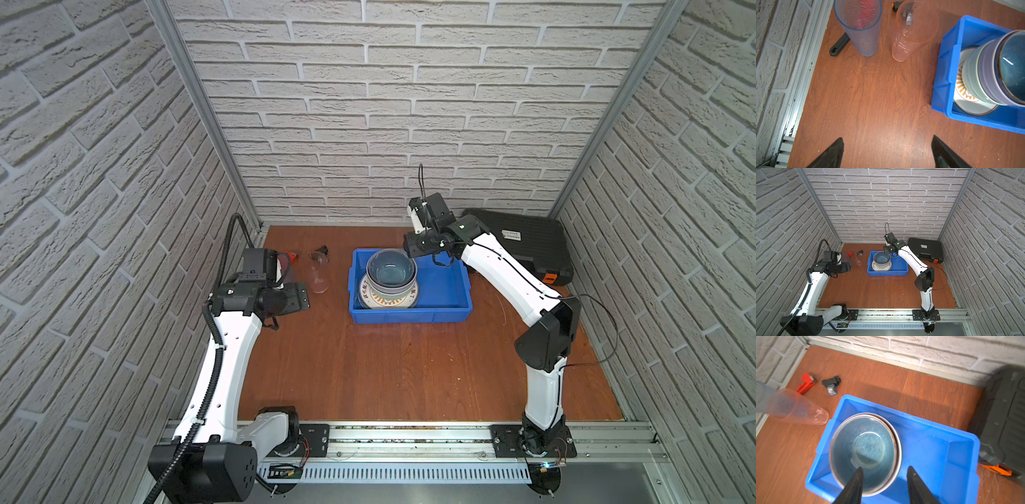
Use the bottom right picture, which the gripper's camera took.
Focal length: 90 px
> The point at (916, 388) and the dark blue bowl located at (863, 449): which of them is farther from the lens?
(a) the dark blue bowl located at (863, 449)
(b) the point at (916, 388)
(b) the point at (916, 388)
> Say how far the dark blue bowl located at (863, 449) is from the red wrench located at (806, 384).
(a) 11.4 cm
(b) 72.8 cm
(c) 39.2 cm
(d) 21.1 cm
(c) 39.2 cm
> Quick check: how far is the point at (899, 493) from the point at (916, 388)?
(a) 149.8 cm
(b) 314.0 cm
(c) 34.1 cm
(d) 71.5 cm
(c) 34.1 cm
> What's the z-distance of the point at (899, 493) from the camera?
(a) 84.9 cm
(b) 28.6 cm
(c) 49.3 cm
(b) 28.6 cm
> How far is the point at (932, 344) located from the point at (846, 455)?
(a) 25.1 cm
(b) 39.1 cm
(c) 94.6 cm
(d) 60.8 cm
(b) 39.1 cm
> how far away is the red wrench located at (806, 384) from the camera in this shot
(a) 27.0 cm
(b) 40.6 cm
(b) 40.6 cm
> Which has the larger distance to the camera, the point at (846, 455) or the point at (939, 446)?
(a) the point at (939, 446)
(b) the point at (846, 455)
(a) the point at (939, 446)
